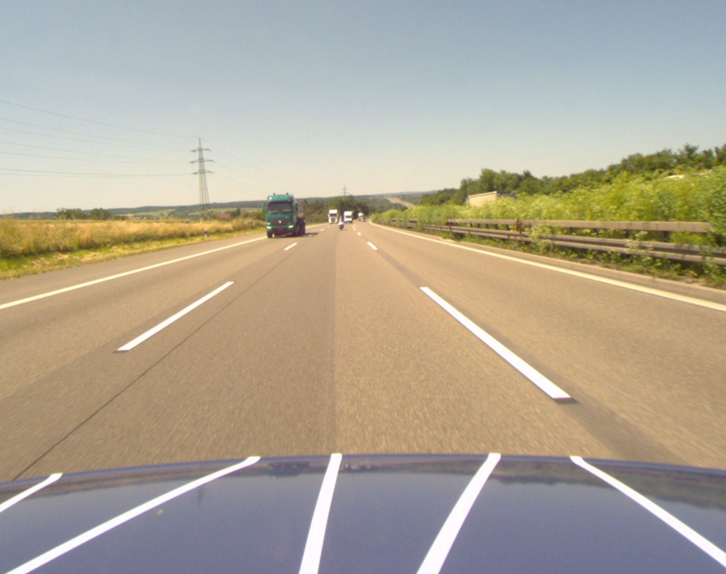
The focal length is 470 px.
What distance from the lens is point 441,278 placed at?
39.3 ft

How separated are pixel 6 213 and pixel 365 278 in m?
18.3

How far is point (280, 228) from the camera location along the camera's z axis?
37848 mm

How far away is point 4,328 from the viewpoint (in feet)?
25.4

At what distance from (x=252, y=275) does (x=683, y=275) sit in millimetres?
10322

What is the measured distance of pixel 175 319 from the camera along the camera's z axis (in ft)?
26.4

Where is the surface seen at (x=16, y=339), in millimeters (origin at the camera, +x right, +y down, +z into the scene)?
(-5258, 774, 6950)

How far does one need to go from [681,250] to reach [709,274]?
1105mm

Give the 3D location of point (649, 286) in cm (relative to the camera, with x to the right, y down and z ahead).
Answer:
(549, -7, 943)

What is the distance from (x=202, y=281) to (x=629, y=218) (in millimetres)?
10794

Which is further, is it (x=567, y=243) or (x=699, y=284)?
(x=567, y=243)

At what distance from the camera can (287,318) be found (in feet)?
25.8

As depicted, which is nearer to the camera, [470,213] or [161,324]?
[161,324]

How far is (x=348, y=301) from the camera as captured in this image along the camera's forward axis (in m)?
9.34

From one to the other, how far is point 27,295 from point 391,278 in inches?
360

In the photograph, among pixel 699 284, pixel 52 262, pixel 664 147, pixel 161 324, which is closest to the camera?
pixel 161 324

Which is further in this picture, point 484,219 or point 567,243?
point 484,219

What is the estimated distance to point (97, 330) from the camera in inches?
288

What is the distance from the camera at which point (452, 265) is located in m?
14.7

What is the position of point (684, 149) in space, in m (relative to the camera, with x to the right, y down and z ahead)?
(32.21, -14.05, 47.45)

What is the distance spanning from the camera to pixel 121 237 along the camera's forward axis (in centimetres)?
2822

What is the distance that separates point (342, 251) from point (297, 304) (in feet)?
39.9

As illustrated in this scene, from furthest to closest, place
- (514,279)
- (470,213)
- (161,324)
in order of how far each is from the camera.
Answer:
(470,213), (514,279), (161,324)
